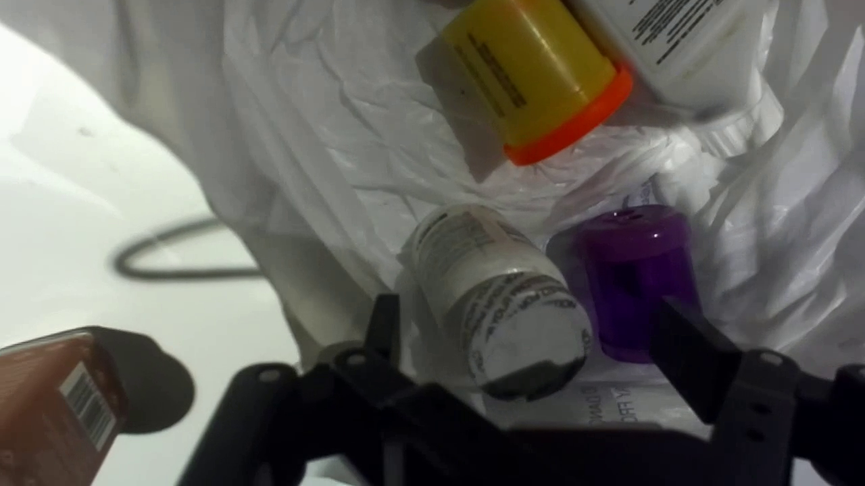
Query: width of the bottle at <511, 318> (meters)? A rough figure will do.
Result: 0.04 m
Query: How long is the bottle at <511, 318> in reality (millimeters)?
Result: 78 mm
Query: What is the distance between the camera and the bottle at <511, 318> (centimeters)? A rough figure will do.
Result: 14 cm
